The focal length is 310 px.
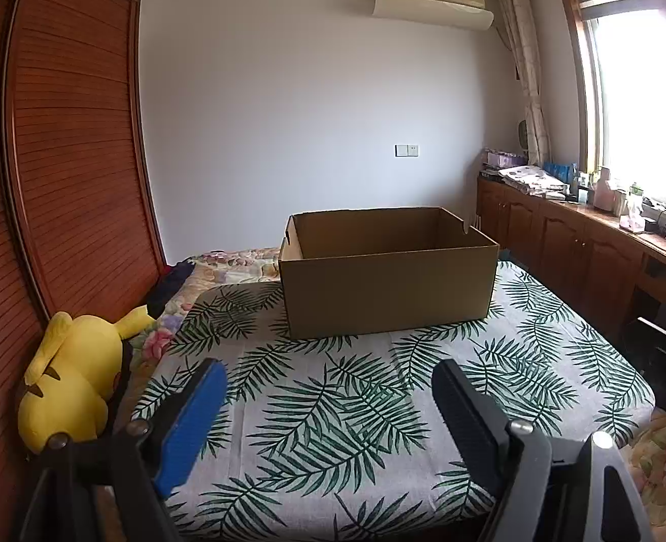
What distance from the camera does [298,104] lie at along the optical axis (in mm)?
1936

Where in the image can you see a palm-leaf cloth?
[359, 399]

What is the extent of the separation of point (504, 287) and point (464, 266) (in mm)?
206

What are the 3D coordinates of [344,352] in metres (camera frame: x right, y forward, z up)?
(0.016, 0.410, -0.109)

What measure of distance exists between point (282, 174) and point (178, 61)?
1.219m

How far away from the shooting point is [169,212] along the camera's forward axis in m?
2.149

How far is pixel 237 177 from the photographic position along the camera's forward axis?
2105 mm

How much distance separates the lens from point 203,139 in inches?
77.32

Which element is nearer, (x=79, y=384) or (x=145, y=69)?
(x=79, y=384)

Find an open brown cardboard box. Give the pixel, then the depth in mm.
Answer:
[386, 276], 403 mm

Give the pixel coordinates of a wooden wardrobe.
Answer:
(29, 195)

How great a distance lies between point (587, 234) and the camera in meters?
1.150

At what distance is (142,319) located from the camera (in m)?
0.665

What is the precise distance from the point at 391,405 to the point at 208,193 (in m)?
2.184

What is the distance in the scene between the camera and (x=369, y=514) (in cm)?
19.7

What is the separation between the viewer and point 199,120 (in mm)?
1904

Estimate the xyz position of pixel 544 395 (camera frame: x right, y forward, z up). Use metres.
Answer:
(0.255, 0.290, -0.147)

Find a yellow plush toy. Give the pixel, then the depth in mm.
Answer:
(74, 374), 459 mm

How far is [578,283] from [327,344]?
1524 mm

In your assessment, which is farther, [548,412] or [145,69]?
[145,69]

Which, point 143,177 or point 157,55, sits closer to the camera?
point 143,177
